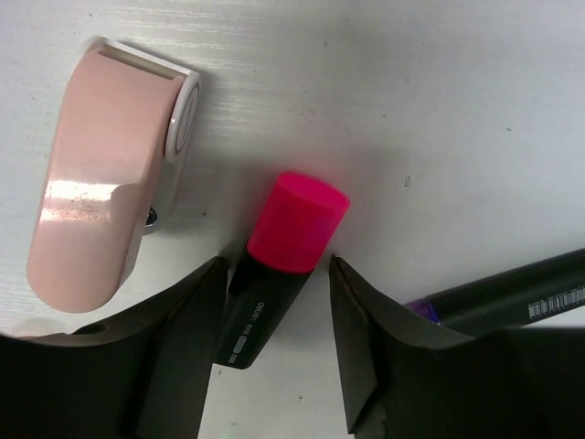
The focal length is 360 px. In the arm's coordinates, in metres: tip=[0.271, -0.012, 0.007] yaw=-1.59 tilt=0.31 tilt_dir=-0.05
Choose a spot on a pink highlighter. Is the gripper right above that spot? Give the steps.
Pink highlighter: at (303, 212)
Spot straight below the gripper: (277, 264)
Error right in the image: about 0.010 m
Error up in the image: about 0.035 m
Image right, in the arm's axes = (cos(yaw), sin(yaw)) = (cos(-1.59), sin(-1.59)) = (-0.019, -1.000)
Image up, in the arm's axes = (-sin(yaw), cos(yaw)) = (1.000, -0.019)
Move = error right * image right + error up * image up = 0.010 * (-0.019, -1.000) + 0.035 * (1.000, -0.019) = (0.035, -0.011) m
Goal = tip + move = (0.271, -0.012) + (0.035, -0.011) = (0.306, -0.023) m
Length of the move = sqrt(0.035^2 + (-0.011)^2) = 0.037 m
Lined up (within 0.02 m)? 0.037 >= 0.02, so no
